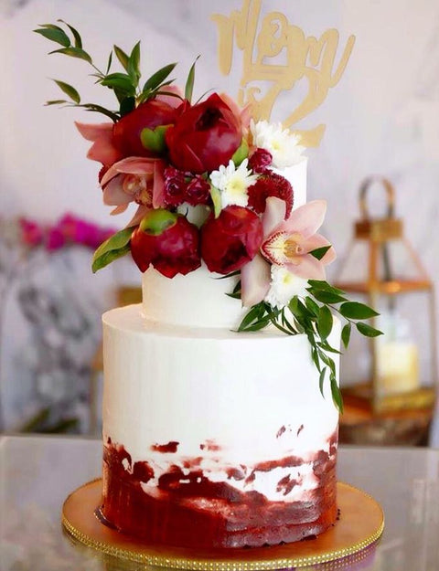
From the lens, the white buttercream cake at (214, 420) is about 1.29 m away.
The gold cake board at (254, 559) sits 1.24 m from the camera.
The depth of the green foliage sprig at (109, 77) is 1.26 m.
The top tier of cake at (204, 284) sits 1.31 m from the camera.
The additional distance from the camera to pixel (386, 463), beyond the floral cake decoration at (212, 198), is 0.29 m.
